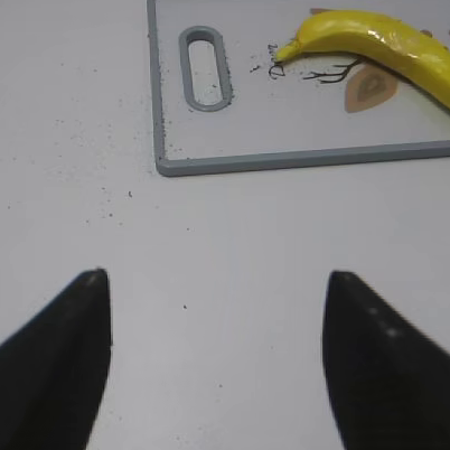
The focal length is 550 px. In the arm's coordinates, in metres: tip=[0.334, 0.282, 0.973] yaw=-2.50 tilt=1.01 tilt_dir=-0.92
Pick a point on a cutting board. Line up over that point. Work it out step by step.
Cutting board: at (339, 153)
Where the gripper would land: below the picture
Gap right in the picture ~ 0.095 m
Gap up in the picture ~ 0.215 m
Picture right, in the arm's axes = (cos(yaw), sin(yaw)) = (cos(-2.50), sin(-2.50)) = (-0.801, -0.598)
Picture up, in the arm's axes = (-sin(yaw), cos(yaw)) = (0.598, -0.801)
Move = gap right * picture right + gap up * picture up = 0.095 * (-0.801, -0.598) + 0.215 * (0.598, -0.801) = (0.052, -0.229) m
Goal = tip + move = (0.334, 0.282) + (0.052, -0.229) = (0.386, 0.053) m
Length of the move = sqrt(0.052**2 + (-0.229)**2) = 0.235 m
Lined up to begin with (within 0.02 m)? 0.235 >= 0.02, so no
